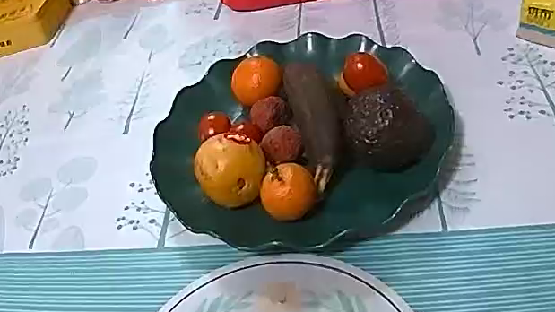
Which vertical rule-of-thirds line is the dark green scalloped plate located at (361,203) farther from: left or right?
Answer:
left
Suppose a half-photo thumbnail must exclude the part of the dark green scalloped plate located at (361,203). Which half, right or left, should it show?
Answer:
left
